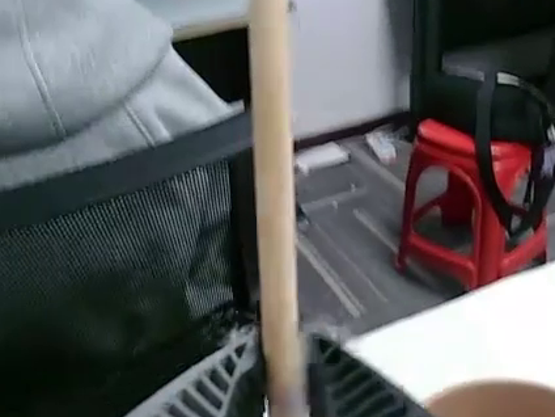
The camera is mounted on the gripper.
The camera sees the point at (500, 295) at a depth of 47.6 centimeters.
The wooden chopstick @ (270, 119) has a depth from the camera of 10.9 centimeters.
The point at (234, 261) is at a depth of 49.4 centimeters.
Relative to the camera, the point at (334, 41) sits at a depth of 216.5 centimeters.
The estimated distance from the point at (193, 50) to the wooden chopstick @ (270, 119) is 167.3 centimeters.
